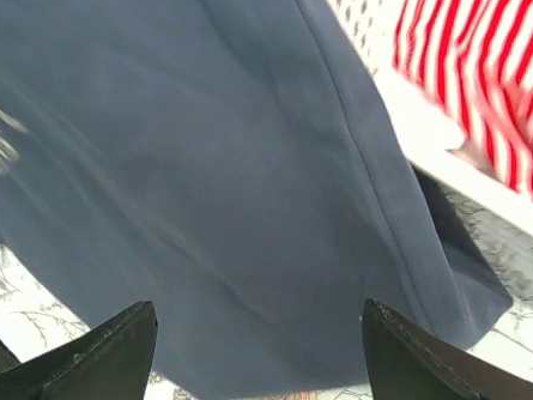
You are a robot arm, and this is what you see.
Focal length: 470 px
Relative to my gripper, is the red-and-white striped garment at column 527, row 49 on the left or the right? Right
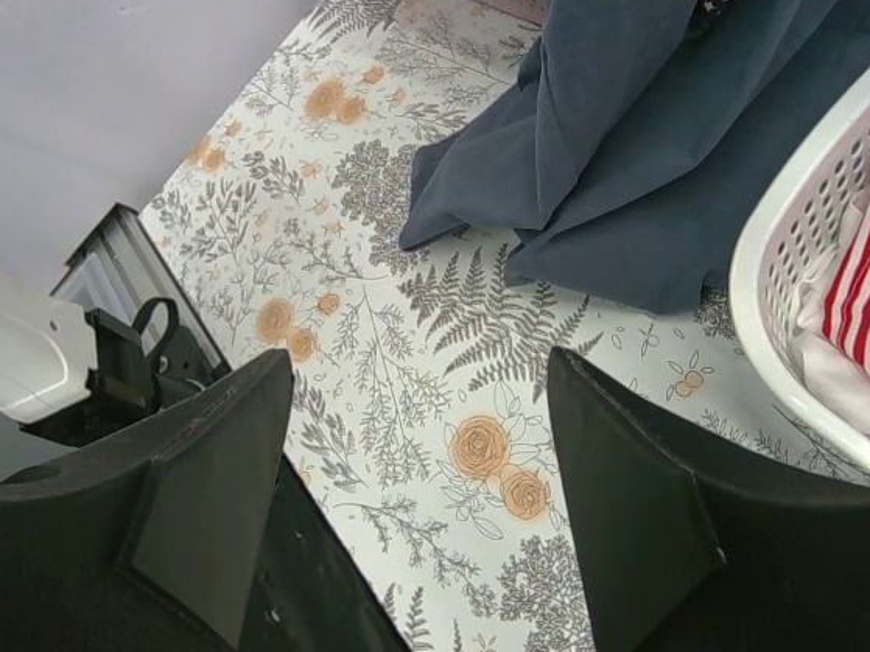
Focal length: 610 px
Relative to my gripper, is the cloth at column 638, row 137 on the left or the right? Right
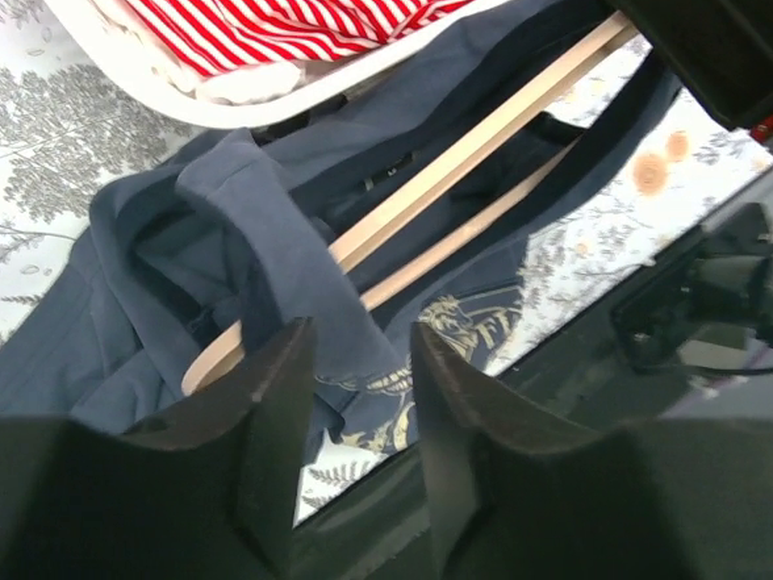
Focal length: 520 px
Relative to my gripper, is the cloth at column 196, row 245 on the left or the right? Left
